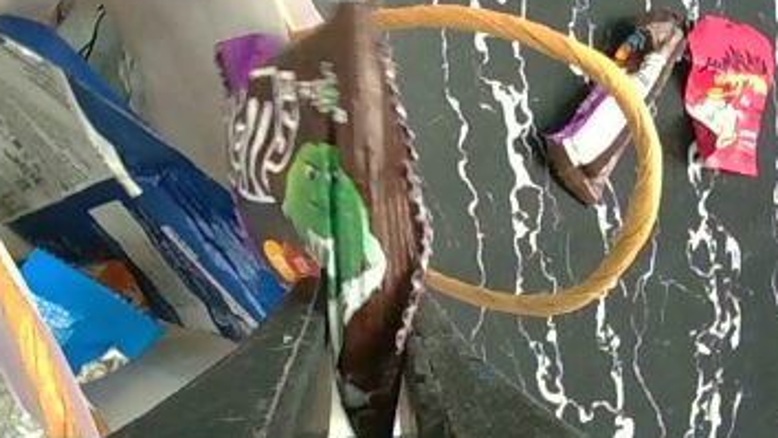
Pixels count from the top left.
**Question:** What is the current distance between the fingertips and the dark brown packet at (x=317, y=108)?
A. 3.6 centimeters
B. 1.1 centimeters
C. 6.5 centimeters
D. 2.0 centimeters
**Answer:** A

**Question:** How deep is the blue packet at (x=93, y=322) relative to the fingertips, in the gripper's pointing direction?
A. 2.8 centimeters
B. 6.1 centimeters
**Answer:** B

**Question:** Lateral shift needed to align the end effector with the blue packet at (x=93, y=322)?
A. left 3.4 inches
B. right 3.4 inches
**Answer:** A

